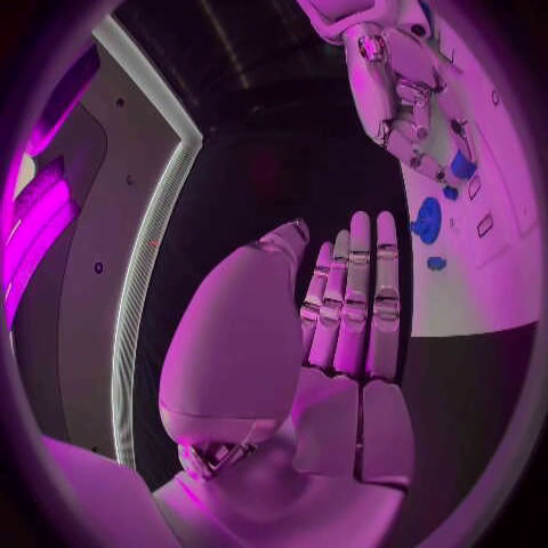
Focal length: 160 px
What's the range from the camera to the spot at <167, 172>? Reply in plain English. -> The distance between the lens and the spot at <167, 172> is 123.9 centimetres.
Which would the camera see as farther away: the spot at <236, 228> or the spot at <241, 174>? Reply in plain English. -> Between the spot at <236, 228> and the spot at <241, 174>, the greater distance from the camera belongs to the spot at <241, 174>.
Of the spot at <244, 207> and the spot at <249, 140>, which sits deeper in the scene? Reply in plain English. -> Between the spot at <244, 207> and the spot at <249, 140>, the more distant from the lens is the spot at <249, 140>.
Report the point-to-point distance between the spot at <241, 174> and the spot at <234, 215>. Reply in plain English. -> distance from the spot at <241, 174> to the spot at <234, 215> is roughly 30.5 centimetres
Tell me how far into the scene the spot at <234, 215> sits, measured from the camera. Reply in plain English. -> From the viewpoint of this photo, the spot at <234, 215> is 91.8 centimetres away.
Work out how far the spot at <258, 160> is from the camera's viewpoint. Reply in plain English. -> In camera coordinates, the spot at <258, 160> has a depth of 100.5 centimetres.
